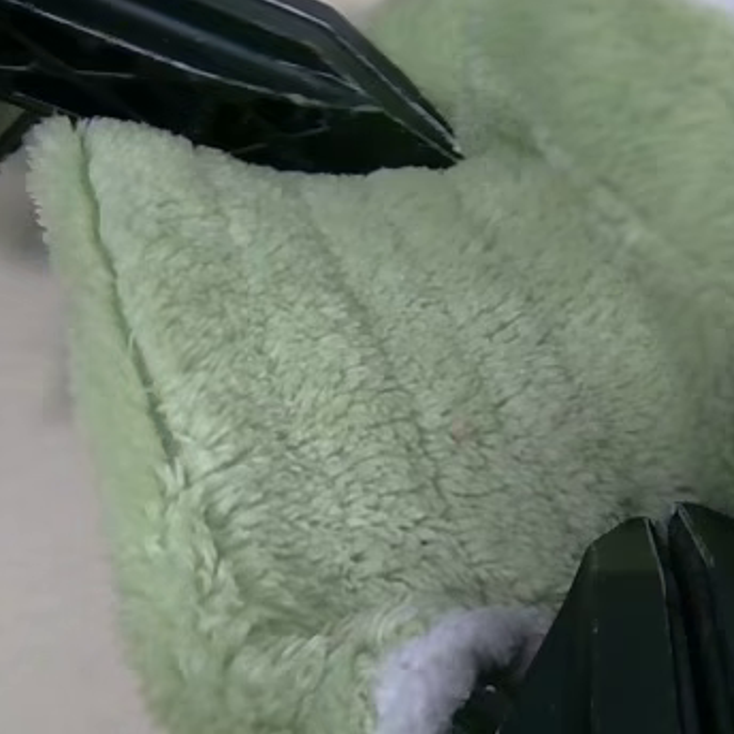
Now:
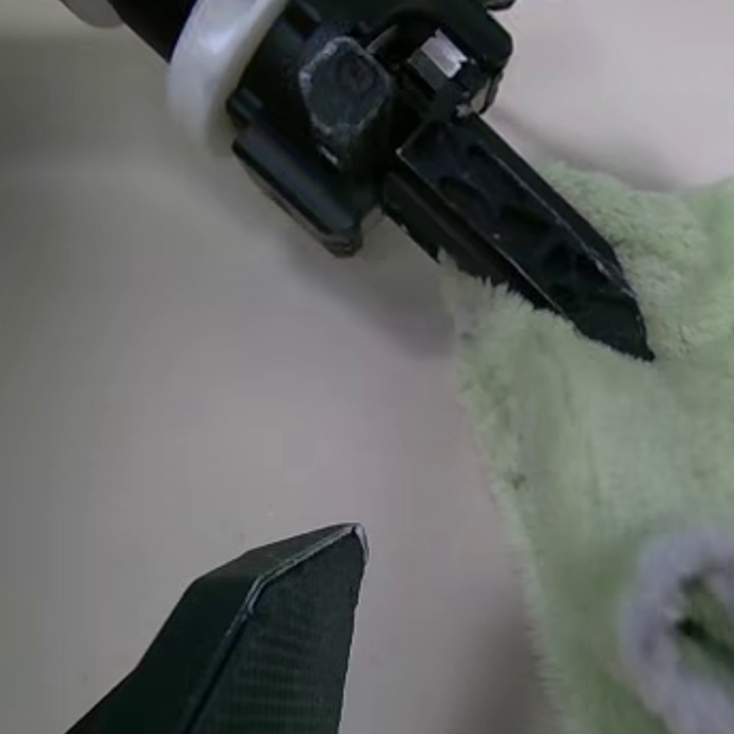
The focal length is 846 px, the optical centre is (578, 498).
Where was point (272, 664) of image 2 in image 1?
on the gripper
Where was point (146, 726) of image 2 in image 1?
on the gripper
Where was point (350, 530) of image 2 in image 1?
on the gripper
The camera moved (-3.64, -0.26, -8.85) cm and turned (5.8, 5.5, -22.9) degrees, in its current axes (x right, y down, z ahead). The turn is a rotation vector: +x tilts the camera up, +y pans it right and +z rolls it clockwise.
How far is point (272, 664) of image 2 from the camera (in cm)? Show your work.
Match in image 1: it moves with the camera, so can't triangulate
Depth by eye ≈ 7.4 cm
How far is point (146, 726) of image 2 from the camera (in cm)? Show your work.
Match in image 1: it moves with the camera, so can't triangulate
Depth by eye ≈ 6.1 cm
